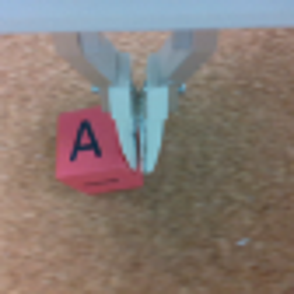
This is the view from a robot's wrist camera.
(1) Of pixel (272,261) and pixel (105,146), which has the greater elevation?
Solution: Pixel (105,146)
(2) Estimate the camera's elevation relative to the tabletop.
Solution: About 20.2 centimetres
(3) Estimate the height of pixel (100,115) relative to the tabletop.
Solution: About 3.5 centimetres
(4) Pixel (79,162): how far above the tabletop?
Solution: About 4.4 centimetres
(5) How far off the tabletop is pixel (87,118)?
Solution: About 3.5 centimetres
